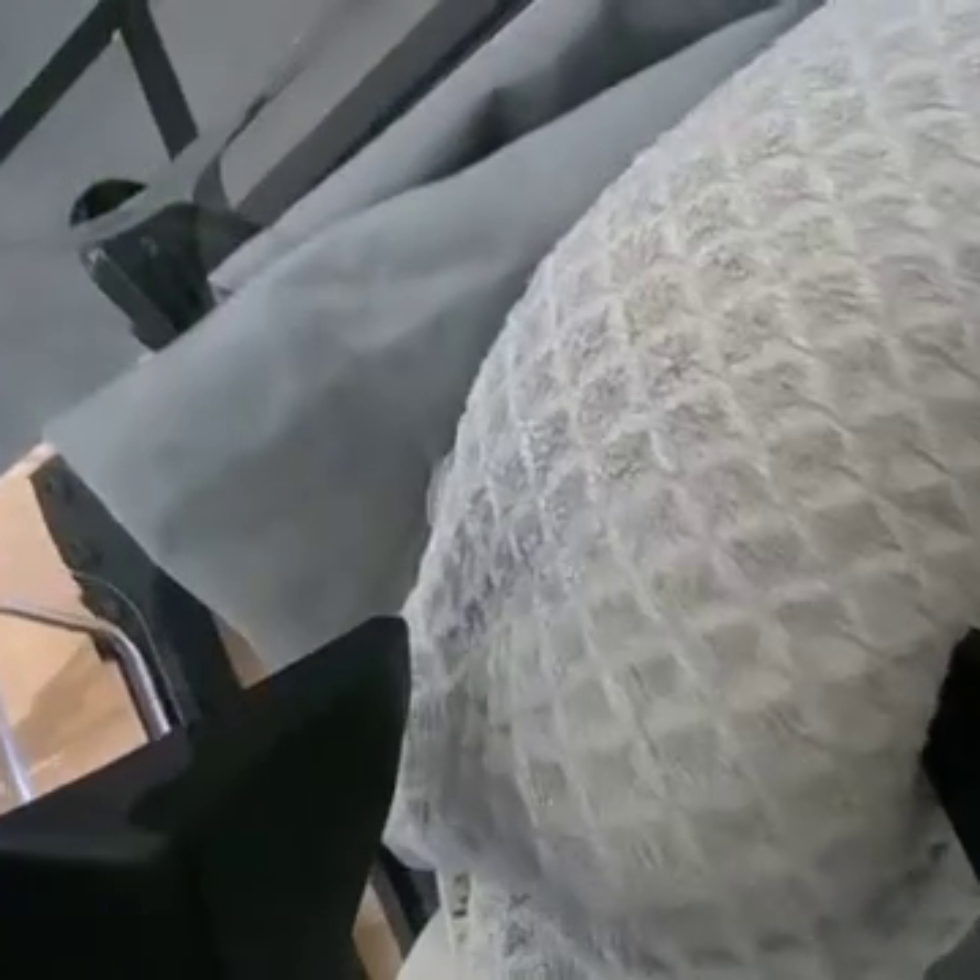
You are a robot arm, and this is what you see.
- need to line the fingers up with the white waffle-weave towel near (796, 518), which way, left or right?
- right
